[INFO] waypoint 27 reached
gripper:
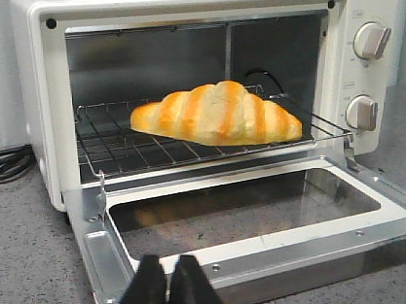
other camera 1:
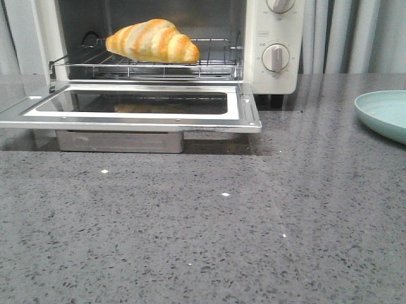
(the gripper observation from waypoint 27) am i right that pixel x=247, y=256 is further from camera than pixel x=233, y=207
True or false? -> False
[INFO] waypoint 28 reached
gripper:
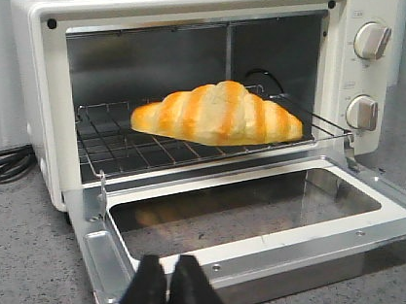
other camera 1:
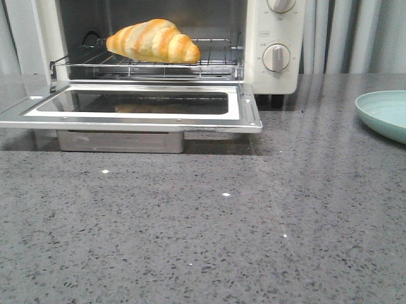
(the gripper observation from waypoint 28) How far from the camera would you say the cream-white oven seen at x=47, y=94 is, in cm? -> Around 37.9 cm
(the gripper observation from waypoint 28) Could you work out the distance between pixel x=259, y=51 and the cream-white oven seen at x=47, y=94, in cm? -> Around 31.1 cm
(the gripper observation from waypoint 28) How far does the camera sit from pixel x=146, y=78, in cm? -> Around 62.6 cm
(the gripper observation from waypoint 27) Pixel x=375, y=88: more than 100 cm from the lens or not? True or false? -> False
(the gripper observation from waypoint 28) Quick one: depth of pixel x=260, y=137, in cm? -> Around 42.0 cm
